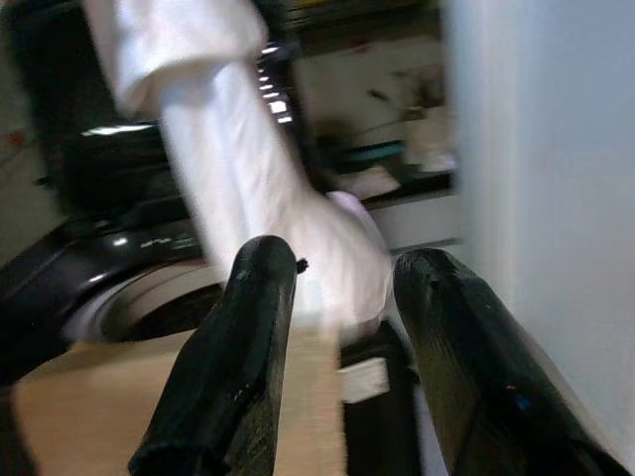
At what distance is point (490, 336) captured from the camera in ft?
0.212

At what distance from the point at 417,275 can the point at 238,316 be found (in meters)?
0.041

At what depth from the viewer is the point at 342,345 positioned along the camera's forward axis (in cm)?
45.4

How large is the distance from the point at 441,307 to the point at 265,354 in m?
0.034

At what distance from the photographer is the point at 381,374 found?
1.554 feet

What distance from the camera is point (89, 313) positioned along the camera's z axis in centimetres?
64.1

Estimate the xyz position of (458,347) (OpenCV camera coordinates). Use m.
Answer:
(0.023, 0.019, 0.067)

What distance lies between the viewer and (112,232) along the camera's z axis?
29.60 inches

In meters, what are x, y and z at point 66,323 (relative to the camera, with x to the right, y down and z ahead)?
(-0.387, 0.140, 0.618)

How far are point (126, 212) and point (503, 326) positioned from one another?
2.553ft

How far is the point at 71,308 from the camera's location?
64.4 centimetres

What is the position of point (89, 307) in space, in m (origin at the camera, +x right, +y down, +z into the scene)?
(-0.373, 0.122, 0.656)

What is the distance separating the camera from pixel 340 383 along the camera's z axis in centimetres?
46.2

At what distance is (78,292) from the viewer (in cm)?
67.5

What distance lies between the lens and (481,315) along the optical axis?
0.069 metres

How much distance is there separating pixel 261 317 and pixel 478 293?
4.0 cm
